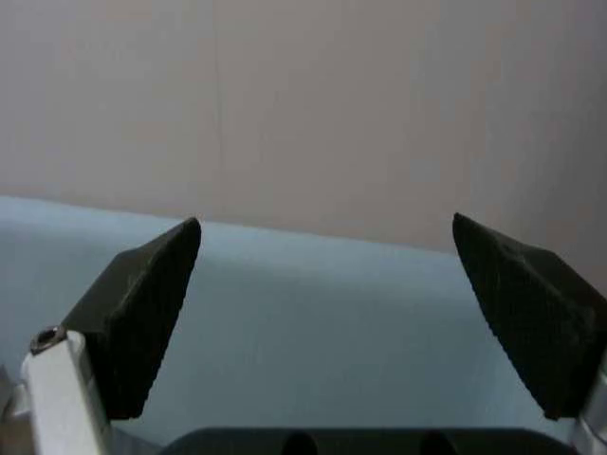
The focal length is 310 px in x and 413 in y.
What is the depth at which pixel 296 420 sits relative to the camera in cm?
58.0

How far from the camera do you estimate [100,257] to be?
673 mm

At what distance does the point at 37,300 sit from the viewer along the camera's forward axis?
0.750m

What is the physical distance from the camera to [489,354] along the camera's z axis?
455mm
